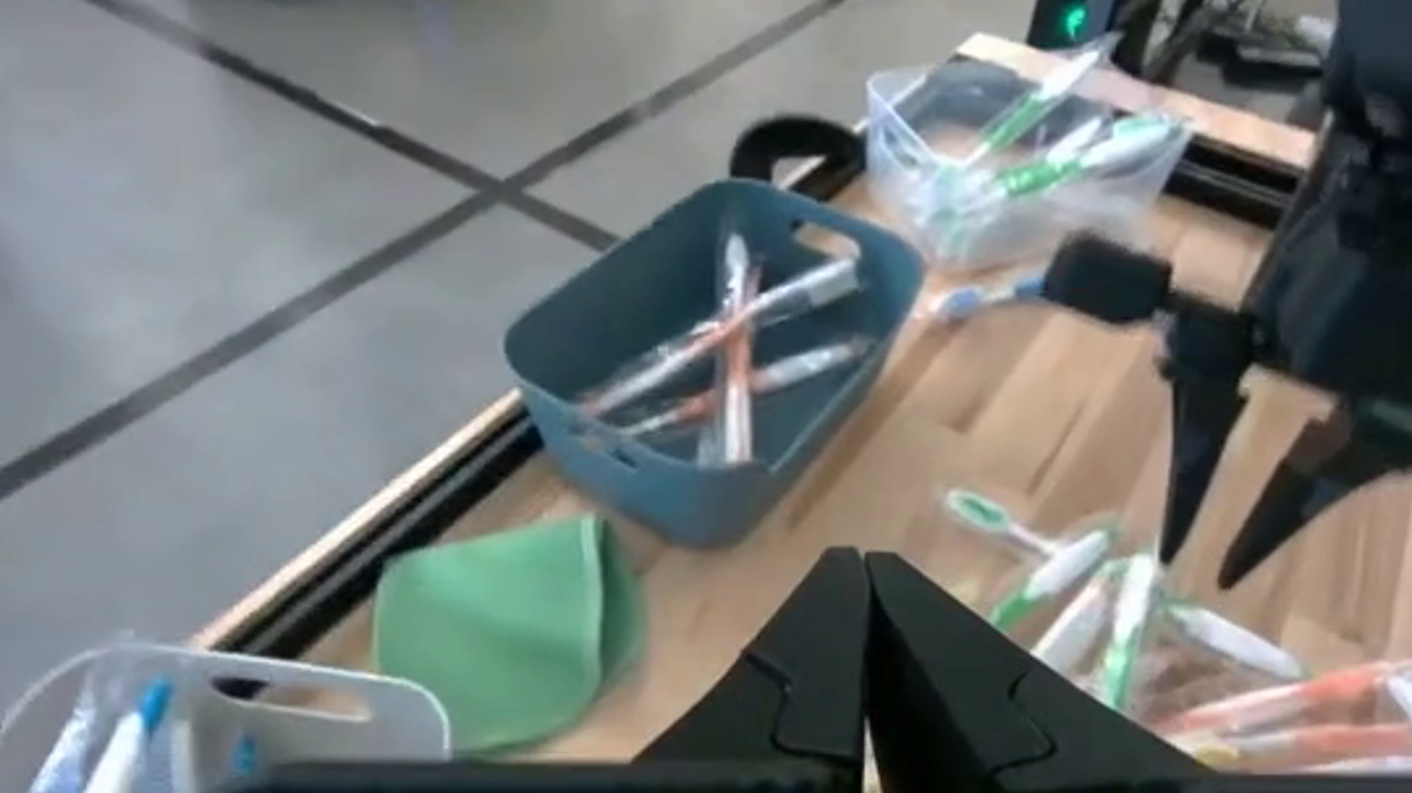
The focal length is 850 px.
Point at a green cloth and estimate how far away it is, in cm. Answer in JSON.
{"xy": [512, 605], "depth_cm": 36.7}
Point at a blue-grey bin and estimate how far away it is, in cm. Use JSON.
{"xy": [648, 291], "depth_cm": 47.3}
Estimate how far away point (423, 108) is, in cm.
241.6
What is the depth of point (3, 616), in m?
1.28
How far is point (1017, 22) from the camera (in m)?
3.05
